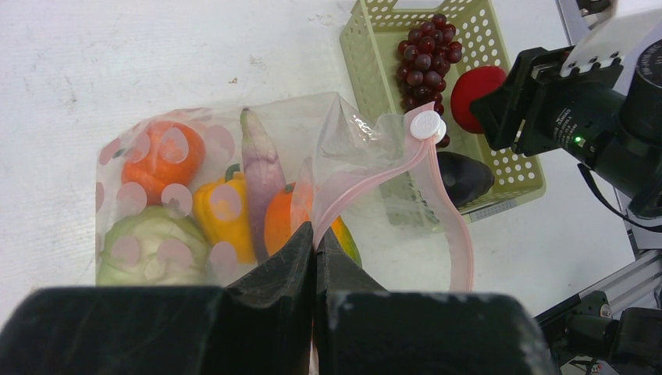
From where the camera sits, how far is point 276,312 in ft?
0.177

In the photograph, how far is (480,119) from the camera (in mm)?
376

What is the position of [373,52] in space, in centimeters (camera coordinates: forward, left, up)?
(38.0, -5.0, 15.7)

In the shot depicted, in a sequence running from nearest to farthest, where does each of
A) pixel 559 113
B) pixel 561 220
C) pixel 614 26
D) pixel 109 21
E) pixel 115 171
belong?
pixel 614 26 → pixel 559 113 → pixel 115 171 → pixel 109 21 → pixel 561 220

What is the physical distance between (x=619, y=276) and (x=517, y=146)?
489 mm

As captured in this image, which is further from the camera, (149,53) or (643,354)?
(643,354)

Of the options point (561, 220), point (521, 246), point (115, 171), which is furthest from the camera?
point (561, 220)

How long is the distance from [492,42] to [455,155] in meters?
0.182

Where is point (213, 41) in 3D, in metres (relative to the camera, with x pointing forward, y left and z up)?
(0.395, 0.136, 0.177)

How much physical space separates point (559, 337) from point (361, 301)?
0.638 metres

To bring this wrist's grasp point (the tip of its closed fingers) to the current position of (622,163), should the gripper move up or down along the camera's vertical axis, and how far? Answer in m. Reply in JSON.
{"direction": "up", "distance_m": 0.037}

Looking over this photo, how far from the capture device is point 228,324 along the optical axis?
0.039 m

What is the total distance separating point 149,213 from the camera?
28.7 centimetres

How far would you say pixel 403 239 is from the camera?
0.451 meters

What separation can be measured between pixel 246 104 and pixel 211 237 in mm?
180

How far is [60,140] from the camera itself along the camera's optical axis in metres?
0.326

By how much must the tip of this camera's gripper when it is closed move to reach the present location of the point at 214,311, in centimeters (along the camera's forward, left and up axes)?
(-11.5, 0.7, 0.5)

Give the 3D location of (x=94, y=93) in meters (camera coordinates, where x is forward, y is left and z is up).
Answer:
(0.342, 0.240, 0.101)

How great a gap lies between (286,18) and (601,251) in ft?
2.151

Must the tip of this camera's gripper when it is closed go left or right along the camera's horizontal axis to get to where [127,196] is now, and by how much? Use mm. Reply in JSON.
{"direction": "left", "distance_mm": 174}

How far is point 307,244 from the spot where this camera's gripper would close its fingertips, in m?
0.035

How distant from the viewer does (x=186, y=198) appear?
11.85 inches

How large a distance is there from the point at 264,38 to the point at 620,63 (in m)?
0.362

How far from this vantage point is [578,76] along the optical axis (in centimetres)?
27.2

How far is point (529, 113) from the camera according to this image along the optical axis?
296 mm

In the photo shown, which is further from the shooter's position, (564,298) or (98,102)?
(564,298)

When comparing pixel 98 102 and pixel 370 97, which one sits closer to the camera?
pixel 98 102
